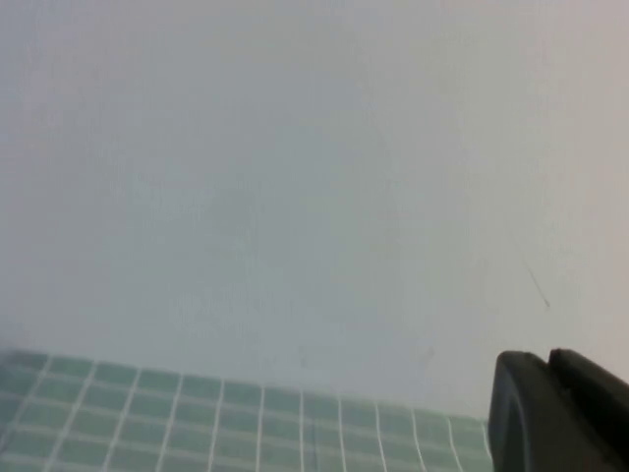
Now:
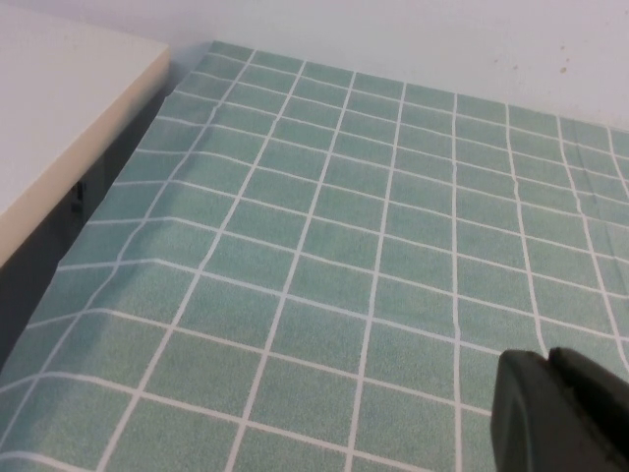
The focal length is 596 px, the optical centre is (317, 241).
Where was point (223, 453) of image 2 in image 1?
out of view
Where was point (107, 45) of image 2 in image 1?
out of view
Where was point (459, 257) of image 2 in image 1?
out of view
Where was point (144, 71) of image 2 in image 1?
out of view
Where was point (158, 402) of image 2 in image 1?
out of view
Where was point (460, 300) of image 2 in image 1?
out of view
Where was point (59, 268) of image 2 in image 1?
out of view
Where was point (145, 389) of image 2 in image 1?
out of view
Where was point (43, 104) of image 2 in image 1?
out of view
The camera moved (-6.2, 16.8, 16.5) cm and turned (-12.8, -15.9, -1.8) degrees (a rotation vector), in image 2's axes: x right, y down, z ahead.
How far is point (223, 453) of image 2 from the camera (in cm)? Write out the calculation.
Match in image 1: out of view, so can't triangulate
Depth ≈ 29.8 cm
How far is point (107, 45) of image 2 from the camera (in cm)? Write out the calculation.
Match in image 1: out of view, so can't triangulate
Depth ≈ 63.5 cm
